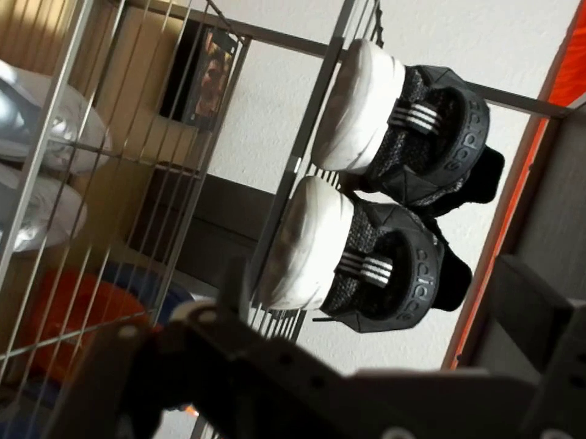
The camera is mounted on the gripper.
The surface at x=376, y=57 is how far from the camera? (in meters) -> 0.261m
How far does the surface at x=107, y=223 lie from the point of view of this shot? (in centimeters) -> 81.2cm
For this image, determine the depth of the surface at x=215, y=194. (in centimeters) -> 81.3cm
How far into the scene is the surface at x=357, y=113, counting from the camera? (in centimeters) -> 25.6cm
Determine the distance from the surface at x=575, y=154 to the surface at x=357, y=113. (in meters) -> 0.277m
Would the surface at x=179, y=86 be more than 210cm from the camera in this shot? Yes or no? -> no
